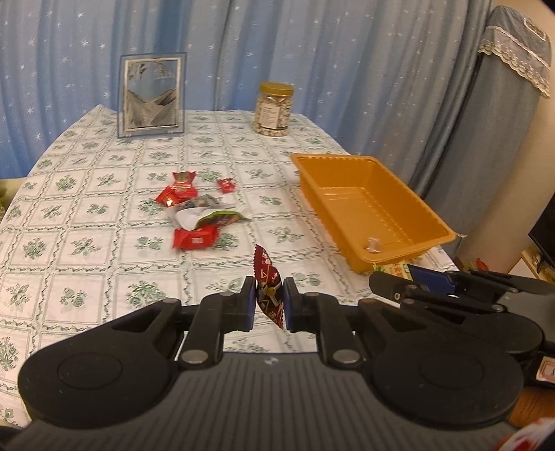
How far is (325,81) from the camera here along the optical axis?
942 millimetres

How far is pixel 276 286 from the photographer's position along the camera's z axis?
5.52 inches

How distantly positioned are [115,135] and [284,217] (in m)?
0.498

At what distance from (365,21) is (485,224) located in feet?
4.421

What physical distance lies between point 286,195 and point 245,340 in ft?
0.945

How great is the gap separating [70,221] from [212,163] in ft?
0.990

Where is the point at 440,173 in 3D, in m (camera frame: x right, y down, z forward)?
(0.927, -0.251, 1.192)

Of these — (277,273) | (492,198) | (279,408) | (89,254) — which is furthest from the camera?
(492,198)

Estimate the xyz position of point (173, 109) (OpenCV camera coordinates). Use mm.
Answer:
(-241, -273, 568)

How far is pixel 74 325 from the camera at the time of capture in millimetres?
213

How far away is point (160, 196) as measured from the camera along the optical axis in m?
0.394

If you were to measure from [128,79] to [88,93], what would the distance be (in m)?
0.331

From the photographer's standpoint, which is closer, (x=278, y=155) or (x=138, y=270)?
(x=138, y=270)

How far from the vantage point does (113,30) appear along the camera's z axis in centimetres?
54.7

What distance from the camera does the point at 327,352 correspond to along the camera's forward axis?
62 mm

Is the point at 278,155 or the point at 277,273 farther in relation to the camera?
the point at 278,155

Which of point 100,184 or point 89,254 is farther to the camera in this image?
point 100,184

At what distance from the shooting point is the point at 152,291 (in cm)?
27.6

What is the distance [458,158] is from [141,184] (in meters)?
1.363

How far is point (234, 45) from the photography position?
709 mm

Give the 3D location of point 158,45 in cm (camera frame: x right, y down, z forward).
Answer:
(-38.0, -58.6, 66.7)

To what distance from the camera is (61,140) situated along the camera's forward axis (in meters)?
0.507

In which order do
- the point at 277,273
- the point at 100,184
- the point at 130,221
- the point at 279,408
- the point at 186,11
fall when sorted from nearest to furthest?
the point at 279,408
the point at 277,273
the point at 130,221
the point at 100,184
the point at 186,11
